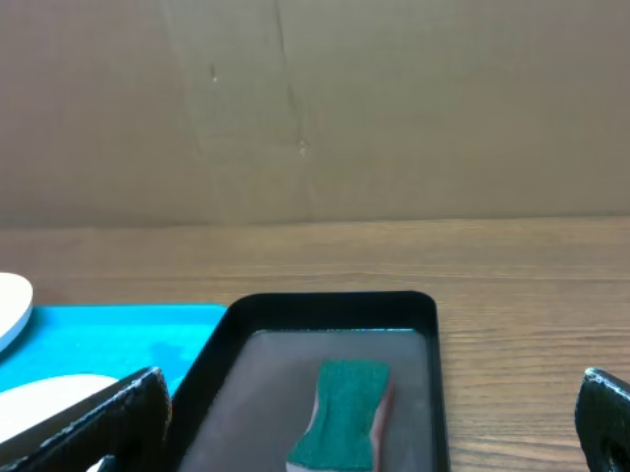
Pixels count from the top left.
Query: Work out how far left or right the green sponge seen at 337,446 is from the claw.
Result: Left by 2.1cm.
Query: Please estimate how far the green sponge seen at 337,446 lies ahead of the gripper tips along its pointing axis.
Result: 11.2cm.
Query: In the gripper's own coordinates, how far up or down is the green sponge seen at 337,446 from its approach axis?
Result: Down by 15.7cm.
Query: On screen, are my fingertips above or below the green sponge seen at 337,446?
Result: Above.
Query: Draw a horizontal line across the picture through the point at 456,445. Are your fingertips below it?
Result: No.
